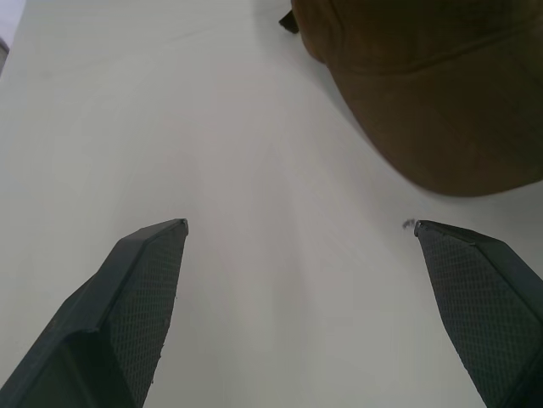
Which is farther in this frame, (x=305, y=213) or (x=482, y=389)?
(x=305, y=213)

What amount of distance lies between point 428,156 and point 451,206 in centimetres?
3.6

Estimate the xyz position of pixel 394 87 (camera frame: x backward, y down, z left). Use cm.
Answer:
(-22.4, -7.9, -8.3)

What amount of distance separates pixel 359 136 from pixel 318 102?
4.8 cm

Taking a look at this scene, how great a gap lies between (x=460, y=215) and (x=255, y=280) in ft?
0.446

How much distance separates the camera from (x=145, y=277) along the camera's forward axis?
0.070 metres

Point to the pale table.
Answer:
(212,127)

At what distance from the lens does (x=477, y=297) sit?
73 millimetres

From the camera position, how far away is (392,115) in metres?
0.223

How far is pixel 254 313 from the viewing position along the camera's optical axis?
20.2cm

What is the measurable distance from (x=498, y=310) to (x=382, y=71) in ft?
0.644

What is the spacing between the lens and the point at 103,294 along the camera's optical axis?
0.060m

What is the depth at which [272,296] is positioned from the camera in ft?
0.680

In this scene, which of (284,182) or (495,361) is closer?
(495,361)

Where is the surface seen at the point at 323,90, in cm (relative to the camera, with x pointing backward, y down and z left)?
(-28.1, -9.7, -4.4)

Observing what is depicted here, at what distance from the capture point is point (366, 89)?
0.232m

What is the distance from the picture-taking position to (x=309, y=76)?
291 mm
